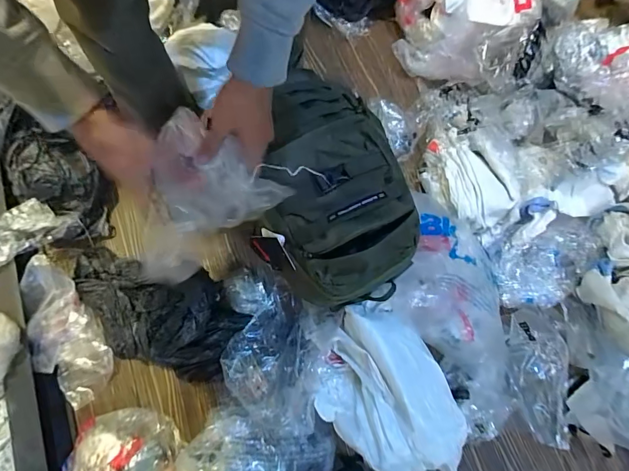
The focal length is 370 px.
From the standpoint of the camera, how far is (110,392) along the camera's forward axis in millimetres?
736

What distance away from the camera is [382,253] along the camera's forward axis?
20.92 inches

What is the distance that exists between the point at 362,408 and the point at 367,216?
1.087ft

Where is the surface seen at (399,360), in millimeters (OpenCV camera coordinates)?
(141, 208, 620)

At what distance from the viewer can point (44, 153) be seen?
29.11 inches

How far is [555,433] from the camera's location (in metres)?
0.72

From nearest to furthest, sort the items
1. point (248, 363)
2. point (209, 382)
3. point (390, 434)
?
point (390, 434)
point (248, 363)
point (209, 382)

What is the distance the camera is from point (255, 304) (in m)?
0.74

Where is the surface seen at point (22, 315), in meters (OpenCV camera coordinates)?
(-0.545, 0.150, 0.700)

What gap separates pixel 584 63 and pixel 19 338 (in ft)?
4.05

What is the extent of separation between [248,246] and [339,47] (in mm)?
591

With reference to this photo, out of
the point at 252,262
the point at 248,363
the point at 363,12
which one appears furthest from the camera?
the point at 363,12

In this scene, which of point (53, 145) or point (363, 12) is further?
point (363, 12)

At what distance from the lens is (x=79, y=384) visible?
0.72 meters

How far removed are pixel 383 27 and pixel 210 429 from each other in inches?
40.88

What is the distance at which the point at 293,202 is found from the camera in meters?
0.58

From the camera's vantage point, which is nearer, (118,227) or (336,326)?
(336,326)

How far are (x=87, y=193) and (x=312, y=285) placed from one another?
1.719 ft

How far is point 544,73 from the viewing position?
0.82 m

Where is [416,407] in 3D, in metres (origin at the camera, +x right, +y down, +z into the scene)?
(0.164, 0.277, 0.601)

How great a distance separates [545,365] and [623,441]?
0.17 metres

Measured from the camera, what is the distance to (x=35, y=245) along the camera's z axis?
72.0 centimetres

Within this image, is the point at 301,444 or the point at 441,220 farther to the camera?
the point at 441,220
